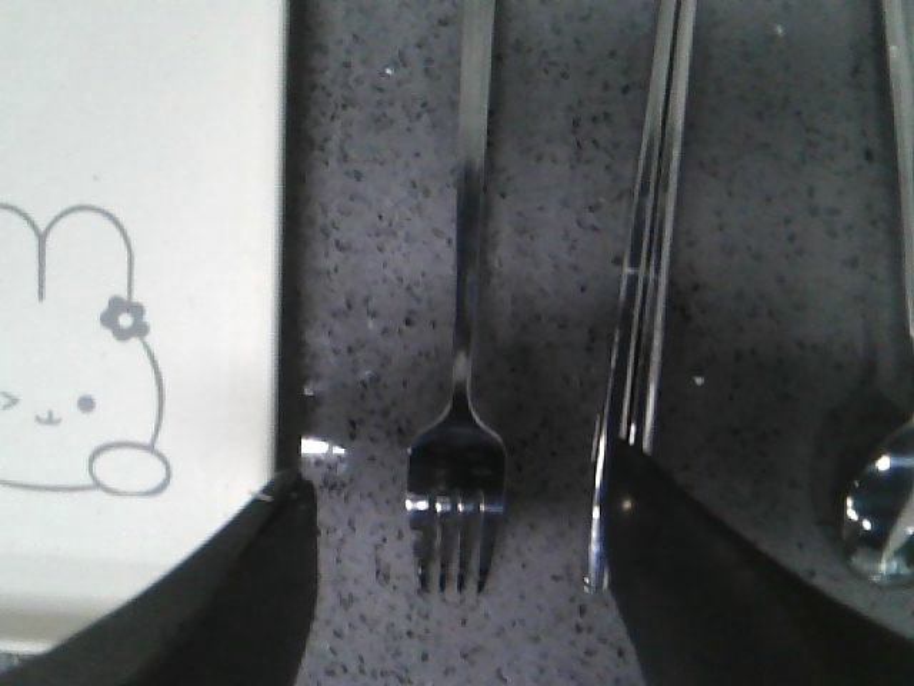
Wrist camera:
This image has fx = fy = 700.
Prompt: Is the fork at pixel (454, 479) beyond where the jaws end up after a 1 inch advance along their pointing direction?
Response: yes

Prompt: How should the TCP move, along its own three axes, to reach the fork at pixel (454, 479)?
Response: left: 0.1 inches, down: 1.0 inches and forward: 2.0 inches

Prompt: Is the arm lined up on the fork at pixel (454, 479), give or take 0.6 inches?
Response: no

